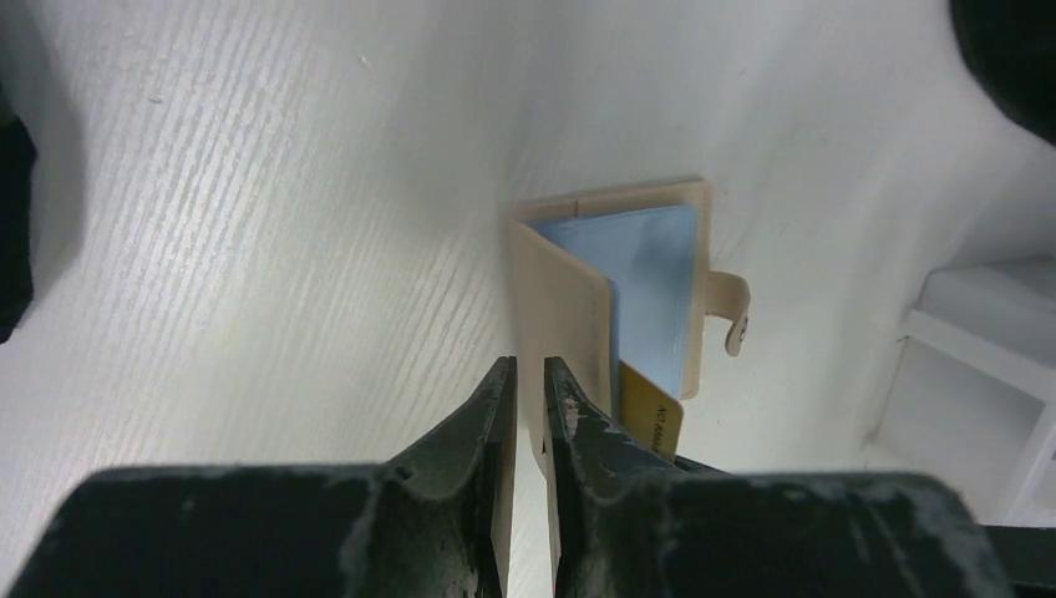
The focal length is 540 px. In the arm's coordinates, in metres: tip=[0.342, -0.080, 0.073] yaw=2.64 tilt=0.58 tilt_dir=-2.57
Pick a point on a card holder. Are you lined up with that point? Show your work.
Card holder: at (631, 310)
Where the gripper would land: (480, 290)
Gap right in the picture ≈ 0.063 m
Gap up in the picture ≈ -0.015 m
Picture right, in the arm's axes = (cos(yaw), sin(yaw)) = (cos(2.64), sin(2.64)) = (-0.877, 0.481)
Picture up, in the arm's axes = (-sin(yaw), cos(yaw)) = (-0.481, -0.877)
Move = gap right × picture right + gap up × picture up = 0.063 × (-0.877, 0.481) + (-0.015) × (-0.481, -0.877) = (-0.048, 0.043) m
New position = tip + move = (0.342, -0.080) + (-0.048, 0.043) = (0.294, -0.037) m
Distance to move = √((-0.048)² + 0.043²) = 0.064 m
Lined up (within 0.02 m)? 0.064 ≥ 0.02, so no
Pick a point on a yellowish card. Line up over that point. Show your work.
Yellowish card: at (650, 411)
Where the gripper would land: (480, 290)
Gap right in the picture ≈ 0.025 m
Gap up in the picture ≈ -0.004 m
Picture right, in the arm's axes = (cos(yaw), sin(yaw)) = (cos(2.64), sin(2.64)) = (-0.877, 0.481)
Picture up, in the arm's axes = (-sin(yaw), cos(yaw)) = (-0.481, -0.877)
Move = gap right × picture right + gap up × picture up = 0.025 × (-0.877, 0.481) + (-0.004) × (-0.481, -0.877) = (-0.020, 0.016) m
New position = tip + move = (0.342, -0.080) + (-0.020, 0.016) = (0.322, -0.064) m
Distance to move = √((-0.020)² + 0.016²) = 0.026 m
Lined up before the move (within 0.02 m)? 0.026 ≥ 0.02, so no
